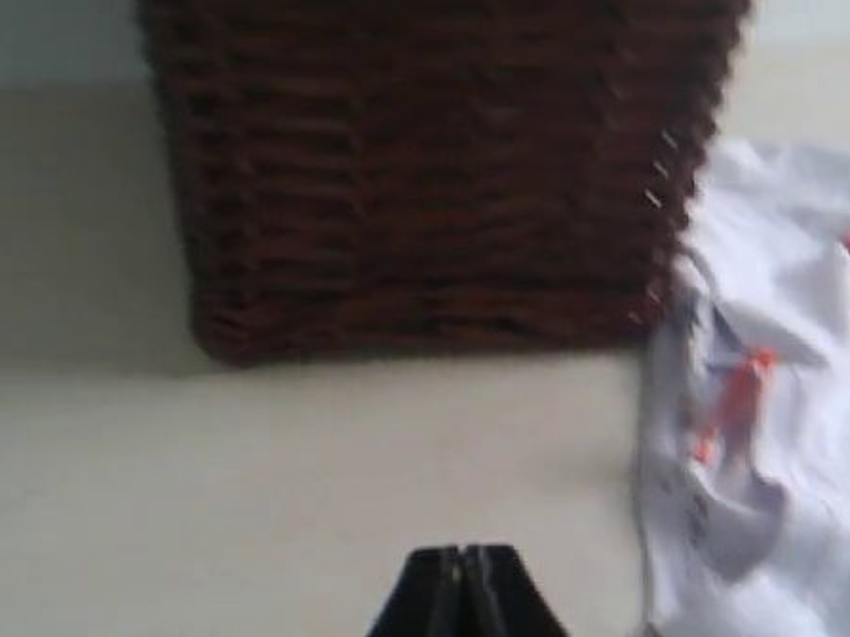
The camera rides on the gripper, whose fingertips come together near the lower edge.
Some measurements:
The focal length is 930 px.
wrist camera vertical offset from the gripper axis to the wicker basket near x=438, y=151
Answer in a sentence.
=> It's 2.3cm up.
What's the lateral misalignment of the wicker basket near x=438, y=151 relative to the jaws? Tell me briefly.
=> Just about 0.6cm left.
How far past the fingertips, in the pointing direction, is the wicker basket near x=438, y=151? Tell me briefly.
=> Approximately 26.5cm.
